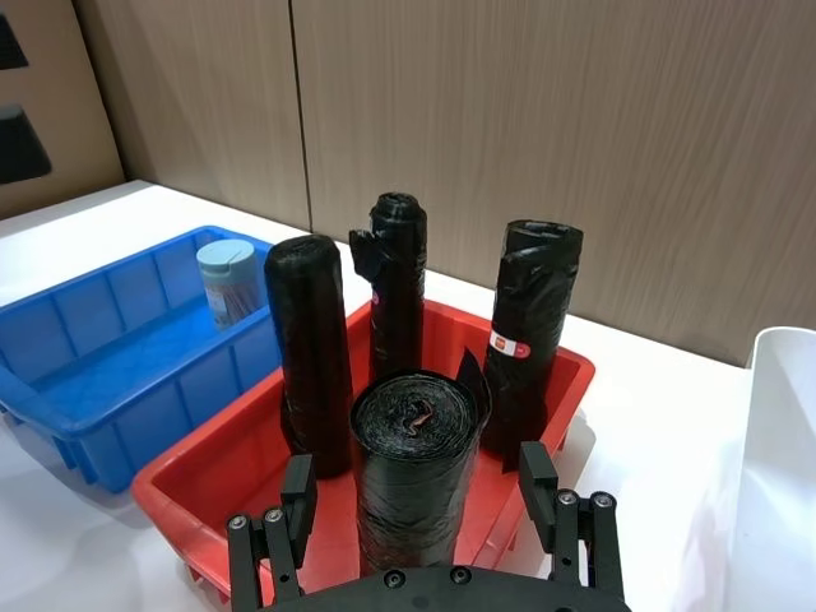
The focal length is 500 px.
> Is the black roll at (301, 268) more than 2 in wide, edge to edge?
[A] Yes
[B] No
[B] No
